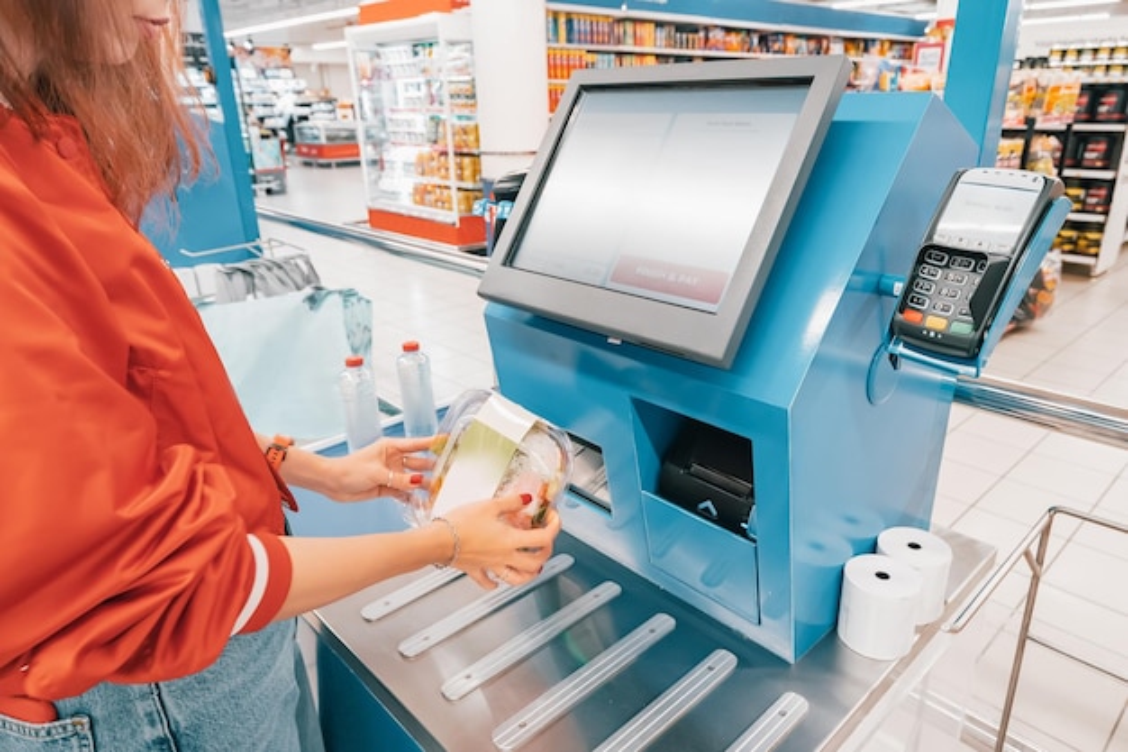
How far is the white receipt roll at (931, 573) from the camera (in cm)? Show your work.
Opposite edges: (886, 528), (936, 620)
True size: about 14.5 cm
Apparent size = sqrt((936 - 886)^2 + (620 - 528)^2) = 105 px
Focal length: about 740 px
Depth = focal length * true size / apparent size = 740 * 14.5 / 105 = 102.2 cm
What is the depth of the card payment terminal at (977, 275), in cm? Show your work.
Opposite edges: (1022, 169), (929, 354)
True size: about 22.7 cm
Apparent size = sqrt((1022 - 929)^2 + (354 - 169)^2) = 207 px
Depth = focal length * true size / apparent size = 740 * 22.7 / 207 = 81.1 cm
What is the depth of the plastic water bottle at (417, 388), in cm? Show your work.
Opposite edges: (411, 340), (422, 436)
True size: about 21.7 cm
Apparent size = sqrt((422 - 411)^2 + (436 - 340)^2) = 97 px
Depth = focal length * true size / apparent size = 740 * 21.7 / 97 = 165.5 cm
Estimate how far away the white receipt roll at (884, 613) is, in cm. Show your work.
Opposite edges: (878, 554), (878, 660)
True size: about 14.0 cm
Apparent size = 660 - 554 = 106 px
Depth = focal length * true size / apparent size = 740 * 14.0 / 106 = 97.7 cm
